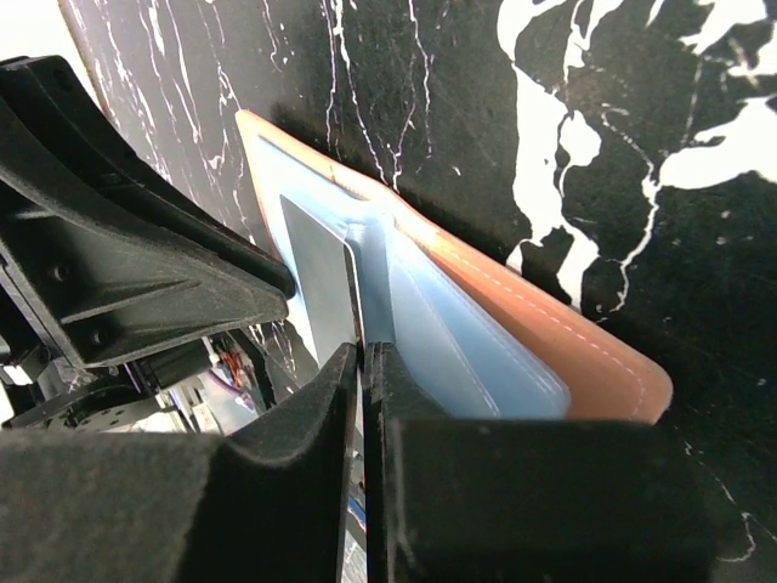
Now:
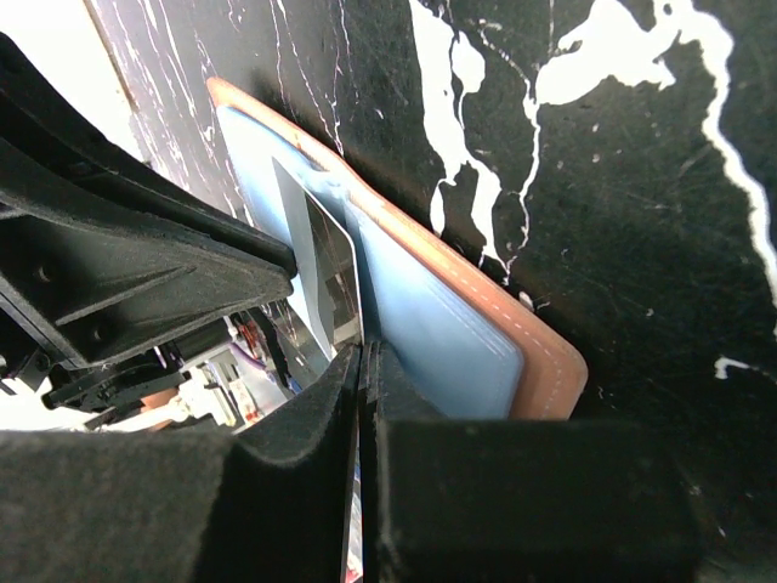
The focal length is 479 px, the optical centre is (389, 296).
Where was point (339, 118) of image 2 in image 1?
[401, 168]
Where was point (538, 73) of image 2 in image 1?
[665, 159]
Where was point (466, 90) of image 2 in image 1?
[573, 163]
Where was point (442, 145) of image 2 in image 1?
[532, 208]
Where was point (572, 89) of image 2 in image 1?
[703, 177]
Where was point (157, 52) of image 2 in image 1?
[158, 76]
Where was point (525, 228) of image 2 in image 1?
[622, 294]
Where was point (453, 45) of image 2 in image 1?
[564, 121]
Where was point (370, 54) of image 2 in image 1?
[456, 115]
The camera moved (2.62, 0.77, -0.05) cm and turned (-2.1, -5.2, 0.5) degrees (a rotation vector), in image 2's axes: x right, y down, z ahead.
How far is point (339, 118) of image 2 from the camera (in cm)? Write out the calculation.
Match in image 1: (401, 168)
Lens distortion: small
Corrected for the turn = (401, 168) rotated by (2.1, 5.2, -0.5) degrees = (444, 148)
Shift in x = 444 - 339 = 105 px
Pixels from centre = 444 - 389 = 55 px
Depth = (focal length * move right - pixels from centre * move ahead) / shift = (479 * 2.62 - 55 * (-0.05)) / 105 = (1254.98 - (-2.75)) / 105 = 1257.73 / 105 = 12.0 cm
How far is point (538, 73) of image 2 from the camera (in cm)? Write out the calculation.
Match in image 1: (665, 159)
Lens distortion: small
Corrected for the turn = (665, 159) rotated by (2.1, 5.2, -0.5) degrees = (729, 128)
Shift in x = 729 - 538 = 191 px
Pixels from centre = 729 - 389 = 340 px
Depth = (focal length * move right - pixels from centre * move ahead) / shift = (479 * 2.62 - 340 * (-0.05)) / 191 = (1254.98 - (-17)) / 191 = 1271.98 / 191 = 6.7 cm
